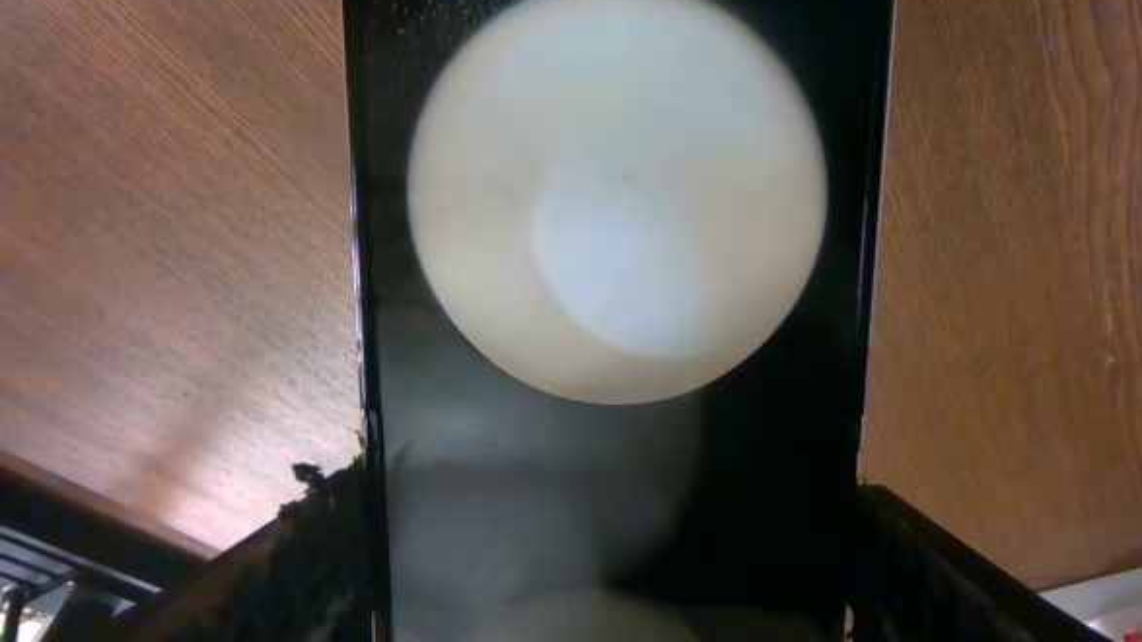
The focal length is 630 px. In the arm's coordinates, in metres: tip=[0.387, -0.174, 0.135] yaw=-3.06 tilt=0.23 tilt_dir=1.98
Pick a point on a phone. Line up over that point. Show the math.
Phone: at (654, 508)
Going straight down, the gripper lands at: (617, 516)
Error right in the picture ≈ 0.005 m
Error up in the picture ≈ 0.005 m
Picture right, in the arm's axes = (cos(yaw), sin(yaw)) = (cos(-3.06), sin(-3.06)) = (-0.997, -0.082)
Picture up, in the arm's axes = (-sin(yaw), cos(yaw)) = (0.082, -0.997)
Move = error right × picture right + error up × picture up = 0.005 × (-0.997, -0.082) + 0.005 × (0.082, -0.997) = (-0.005, -0.005) m
New position = tip + move = (0.387, -0.174) + (-0.005, -0.005) = (0.382, -0.179) m
Length of the move = √((-0.005)² + (-0.005)²) = 0.007 m
Lined up to begin with (within 0.02 m)? 0.007 < 0.02, so yes
